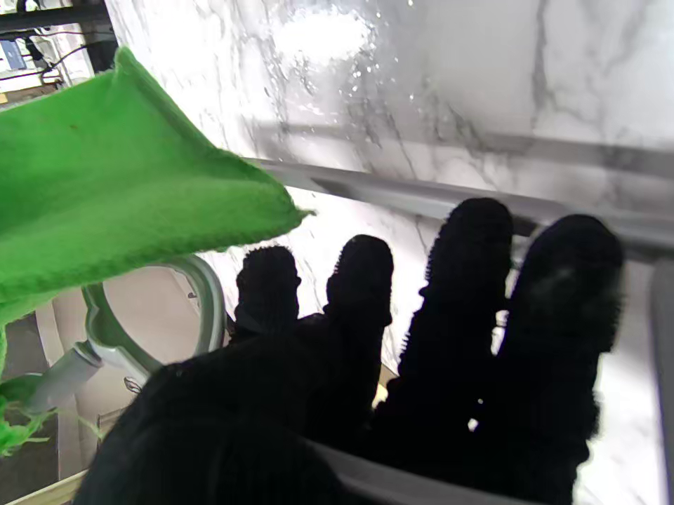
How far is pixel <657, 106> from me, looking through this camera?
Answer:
About 116 mm from the camera.
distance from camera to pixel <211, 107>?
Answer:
It's about 407 mm away.
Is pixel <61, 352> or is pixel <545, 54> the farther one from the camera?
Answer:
Pixel <61, 352> sits farther back.
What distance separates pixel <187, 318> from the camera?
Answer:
The depth is 749 mm.
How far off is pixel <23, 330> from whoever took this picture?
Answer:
About 641 mm.
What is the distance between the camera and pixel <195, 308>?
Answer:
I'd say 770 mm.
